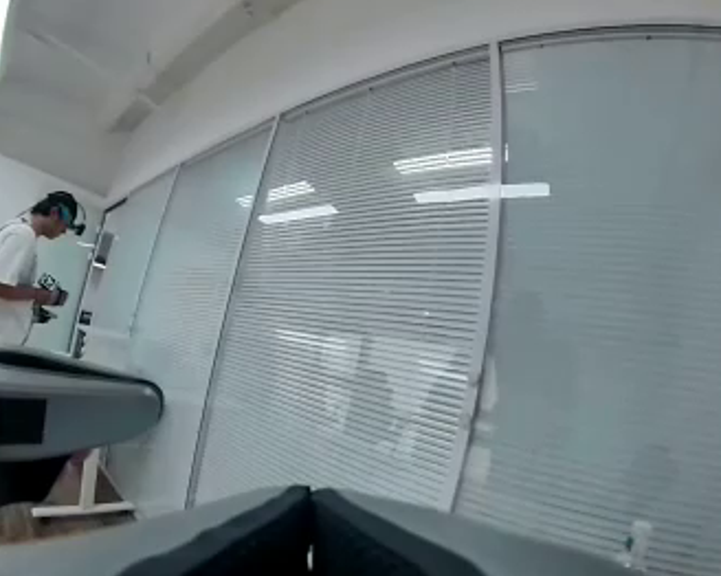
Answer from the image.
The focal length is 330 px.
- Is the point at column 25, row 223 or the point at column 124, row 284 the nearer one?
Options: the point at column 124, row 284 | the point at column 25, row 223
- the point at column 25, row 223
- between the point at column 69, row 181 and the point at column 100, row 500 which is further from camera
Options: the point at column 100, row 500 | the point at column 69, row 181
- the point at column 69, row 181
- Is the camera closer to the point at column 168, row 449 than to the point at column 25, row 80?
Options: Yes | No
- Yes
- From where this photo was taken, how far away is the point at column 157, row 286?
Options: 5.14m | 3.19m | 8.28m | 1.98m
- 1.98m
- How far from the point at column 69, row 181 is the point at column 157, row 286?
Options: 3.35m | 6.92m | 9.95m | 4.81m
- 3.35m
